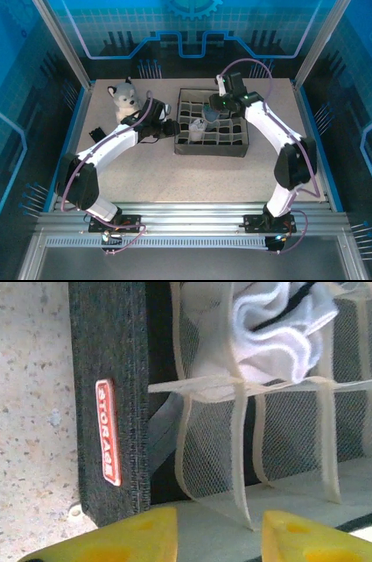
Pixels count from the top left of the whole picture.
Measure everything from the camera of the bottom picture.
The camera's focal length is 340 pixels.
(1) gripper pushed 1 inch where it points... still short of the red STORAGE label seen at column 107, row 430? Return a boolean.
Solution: true
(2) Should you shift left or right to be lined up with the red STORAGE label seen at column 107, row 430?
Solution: left
